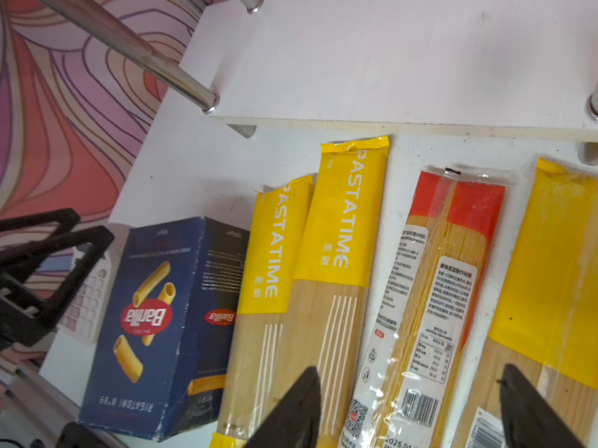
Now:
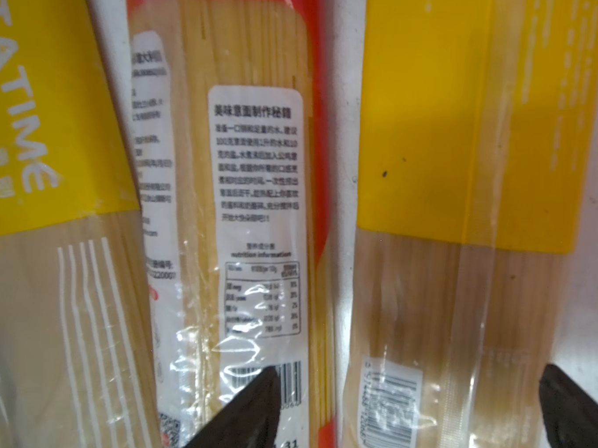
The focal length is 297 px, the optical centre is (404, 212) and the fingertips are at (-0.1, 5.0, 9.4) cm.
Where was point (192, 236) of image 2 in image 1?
[411, 314]
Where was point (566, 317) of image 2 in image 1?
[595, 434]
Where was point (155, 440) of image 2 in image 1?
[340, 414]
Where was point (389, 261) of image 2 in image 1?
[503, 360]
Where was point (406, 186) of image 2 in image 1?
[520, 327]
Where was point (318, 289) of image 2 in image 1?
[456, 364]
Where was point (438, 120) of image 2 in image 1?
[541, 302]
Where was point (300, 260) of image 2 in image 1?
[454, 344]
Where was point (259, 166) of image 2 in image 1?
[451, 294]
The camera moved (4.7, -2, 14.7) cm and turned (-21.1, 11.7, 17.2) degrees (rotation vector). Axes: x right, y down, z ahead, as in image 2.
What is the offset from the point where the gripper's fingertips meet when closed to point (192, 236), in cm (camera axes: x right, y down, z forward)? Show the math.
In image 1: (411, 314)
Lens distortion: small
Corrected for the turn = (411, 314) rotated by (21.1, -11.7, -17.2) degrees = (364, 205)
Parallax in x = 364 - 192 = 172 px
Pixels from centre = 364 - 404 = -40 px
Depth = (focal length * move right - pixels from centre * move ahead) / parallax = (297 * 4.7 - (-40) * 14.7) / 172 = (1395.9 - (-588)) / 172 = 1983.9 / 172 = 11.5 cm
Right of the camera = (x - centre x) * depth / focal length = (192 - 404) * 11.5 / 297 = -8.2 cm
Down from the camera = (y - centre y) * depth / focal length = (236 - 212) * 11.5 / 297 = 0.9 cm
Offset = (right, down, depth) - fingertips = (-8.2, 0.9, 11.5) - (-0.1, 5.0, 9.4) = (-8.1, -4.1, 2.1) cm
If I closed now, would that point be between the fingertips? no
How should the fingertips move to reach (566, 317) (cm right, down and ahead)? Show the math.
In image 1: (595, 434)
Lens distortion: small, but non-square pixels can throw off triangulation
Depth: about 12.1 cm
Right of the camera: about 6.7 cm
Down from the camera: about 4.0 cm
Offset = (right, down, depth) - fingertips = (6.7, 4.0, 12.1) - (-0.1, 5.0, 9.4) = (6.8, -1.0, 2.7) cm
If I closed now, would that point be between the fingertips? no
